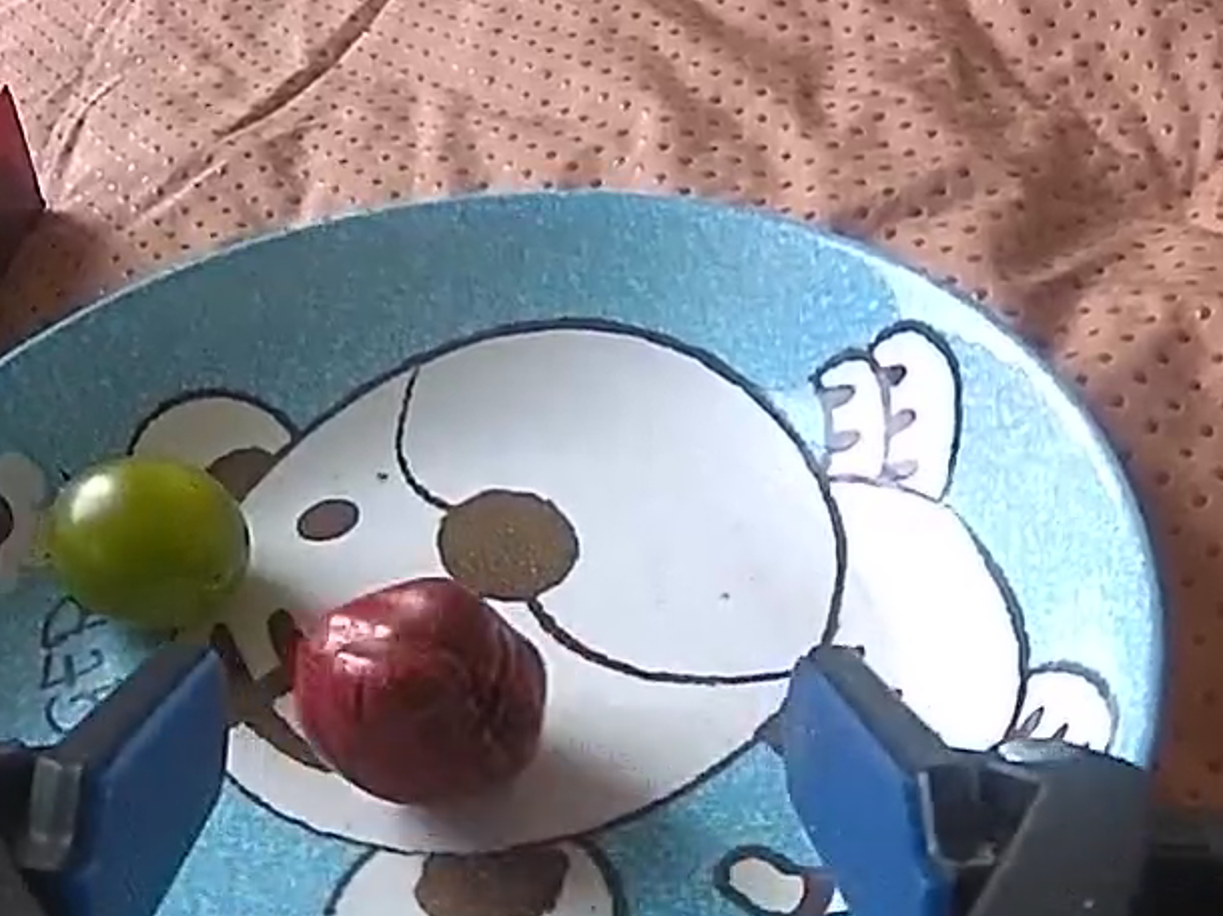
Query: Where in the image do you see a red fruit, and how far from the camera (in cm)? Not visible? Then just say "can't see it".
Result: (418, 690), 18.8 cm
